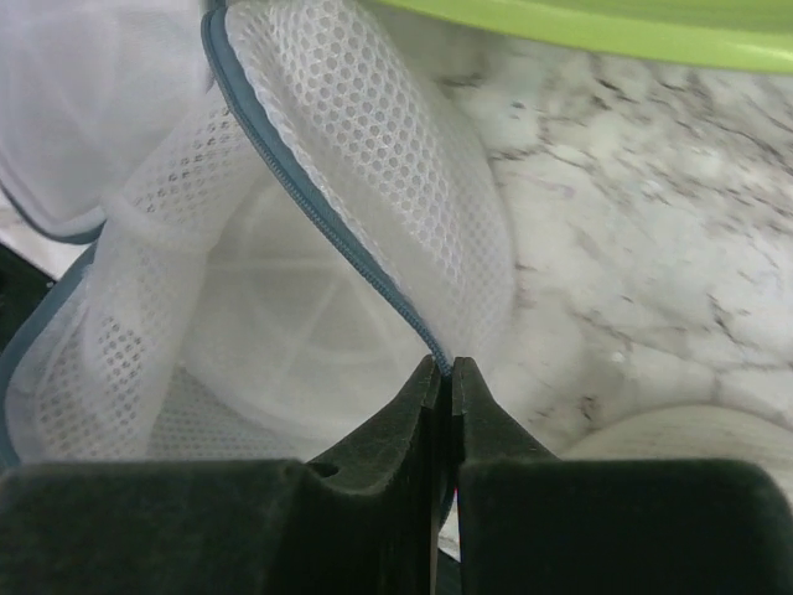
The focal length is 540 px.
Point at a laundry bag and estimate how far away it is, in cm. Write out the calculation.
Position in the image: (295, 263)
Endpoints: (47, 230), (506, 220)
Apparent size = √((506 − 47)² + (230 − 220)²) = 459 px
Actual size ≈ 19.3 cm
Distance from the camera = focal length × actual size ÷ apparent size = 540 × 19.3 ÷ 459 = 22.7 cm
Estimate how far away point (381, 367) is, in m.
0.240
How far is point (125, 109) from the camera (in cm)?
19.3
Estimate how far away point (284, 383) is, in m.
0.238
